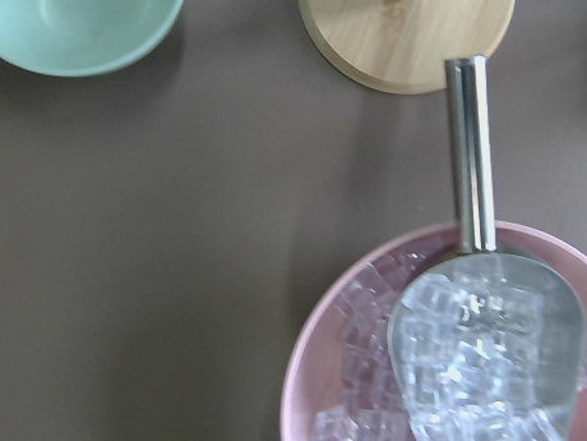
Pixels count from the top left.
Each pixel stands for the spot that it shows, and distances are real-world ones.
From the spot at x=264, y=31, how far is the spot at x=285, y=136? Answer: roughly 7.2 cm
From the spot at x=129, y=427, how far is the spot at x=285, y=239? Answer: roughly 15.6 cm
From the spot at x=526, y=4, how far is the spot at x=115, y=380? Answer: roughly 37.7 cm
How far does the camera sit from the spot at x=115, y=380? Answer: roughly 39.2 cm
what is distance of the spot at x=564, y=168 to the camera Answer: roughly 40.2 cm
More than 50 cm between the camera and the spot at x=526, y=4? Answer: nope
